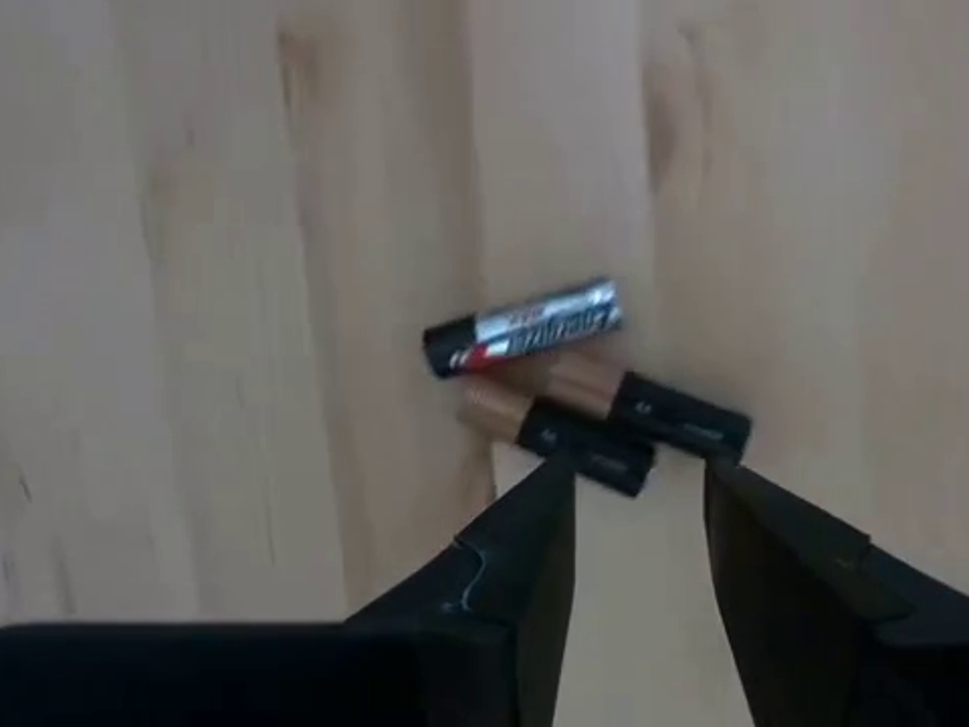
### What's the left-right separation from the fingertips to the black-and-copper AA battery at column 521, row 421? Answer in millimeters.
Probably 23 mm left.

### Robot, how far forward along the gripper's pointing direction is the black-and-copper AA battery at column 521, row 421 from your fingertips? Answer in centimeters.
About 5.1 cm, forward only.

